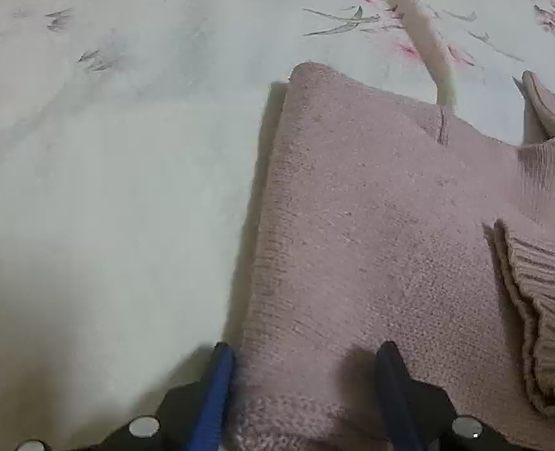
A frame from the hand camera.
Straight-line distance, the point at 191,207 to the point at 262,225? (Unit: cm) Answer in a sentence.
I'd say 2.5 cm.
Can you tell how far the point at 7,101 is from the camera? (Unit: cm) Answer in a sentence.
I'd estimate 14.4 cm.
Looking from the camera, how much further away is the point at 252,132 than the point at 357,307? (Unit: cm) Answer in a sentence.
That's about 3.8 cm.
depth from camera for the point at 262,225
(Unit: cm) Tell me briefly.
Somewhere near 13.4 cm.
